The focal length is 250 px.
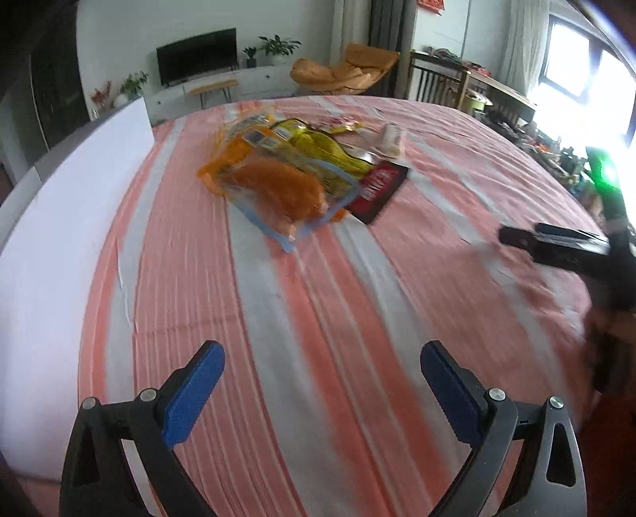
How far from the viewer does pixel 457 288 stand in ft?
0.516

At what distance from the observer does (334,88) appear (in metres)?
1.335

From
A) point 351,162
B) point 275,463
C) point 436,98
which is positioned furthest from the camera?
point 436,98

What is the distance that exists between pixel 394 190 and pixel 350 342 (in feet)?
0.423

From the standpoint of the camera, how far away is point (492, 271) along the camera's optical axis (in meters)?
0.168

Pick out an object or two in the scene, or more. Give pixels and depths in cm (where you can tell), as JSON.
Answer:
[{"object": "striped tablecloth", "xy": [357, 298], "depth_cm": 15.0}, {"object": "snack packets", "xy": [286, 175], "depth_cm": 19.1}, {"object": "white box wall", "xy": [59, 238]}, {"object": "orange bag", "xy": [278, 195], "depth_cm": 18.9}]

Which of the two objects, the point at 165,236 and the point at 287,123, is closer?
the point at 165,236

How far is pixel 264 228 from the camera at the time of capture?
0.183 metres

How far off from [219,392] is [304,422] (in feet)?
0.155

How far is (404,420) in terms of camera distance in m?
0.107

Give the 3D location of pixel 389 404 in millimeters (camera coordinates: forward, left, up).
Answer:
(112, -36, -68)

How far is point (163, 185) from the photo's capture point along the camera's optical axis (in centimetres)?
22.7

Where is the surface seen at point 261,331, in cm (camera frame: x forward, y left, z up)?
(13.5, 3.4, -3.3)

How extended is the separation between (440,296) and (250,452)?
149mm

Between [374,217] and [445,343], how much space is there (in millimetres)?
111

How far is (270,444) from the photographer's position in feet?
0.322

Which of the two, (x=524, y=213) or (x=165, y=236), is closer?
(x=165, y=236)

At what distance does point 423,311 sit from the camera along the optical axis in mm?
146
